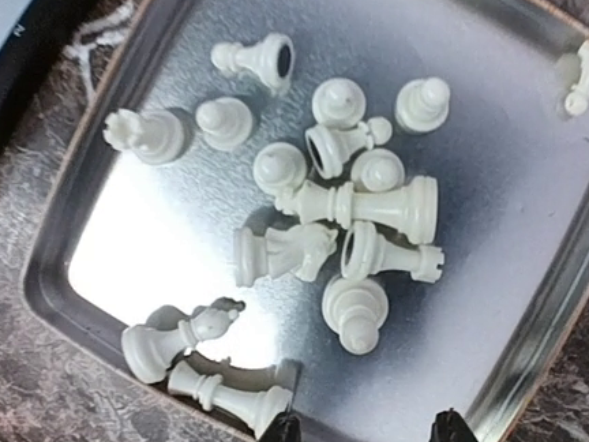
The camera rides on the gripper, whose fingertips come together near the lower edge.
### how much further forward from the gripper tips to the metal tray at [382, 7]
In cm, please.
9 cm

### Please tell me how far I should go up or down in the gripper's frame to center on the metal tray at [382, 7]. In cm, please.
8 cm up

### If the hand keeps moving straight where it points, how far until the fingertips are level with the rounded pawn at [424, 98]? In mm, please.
70 mm

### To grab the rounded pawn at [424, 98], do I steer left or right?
right

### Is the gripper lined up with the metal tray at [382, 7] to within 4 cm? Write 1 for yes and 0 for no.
0

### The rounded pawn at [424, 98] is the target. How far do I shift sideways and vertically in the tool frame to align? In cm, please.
2 cm to the right and 6 cm up

